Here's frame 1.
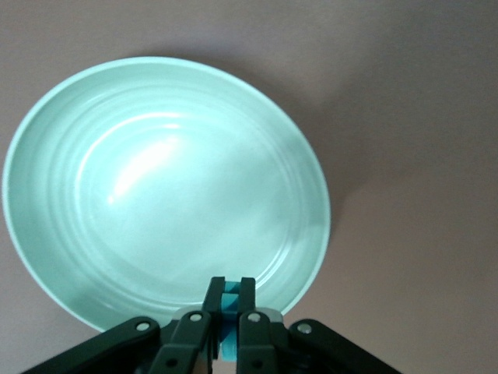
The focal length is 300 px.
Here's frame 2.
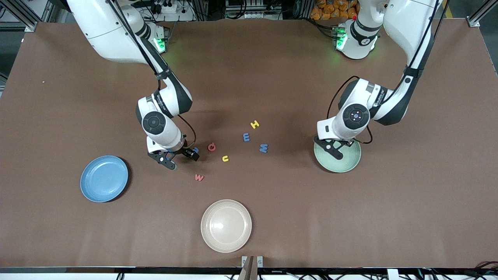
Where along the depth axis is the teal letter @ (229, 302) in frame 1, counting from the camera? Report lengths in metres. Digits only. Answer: 0.136
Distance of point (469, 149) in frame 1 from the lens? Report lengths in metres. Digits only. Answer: 0.196
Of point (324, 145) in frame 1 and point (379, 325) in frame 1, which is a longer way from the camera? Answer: point (379, 325) in frame 1
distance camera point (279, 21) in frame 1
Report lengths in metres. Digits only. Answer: 0.169
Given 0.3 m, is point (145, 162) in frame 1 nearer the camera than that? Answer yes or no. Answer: Yes.
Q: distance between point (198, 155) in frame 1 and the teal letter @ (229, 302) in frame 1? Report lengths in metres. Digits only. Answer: 0.096
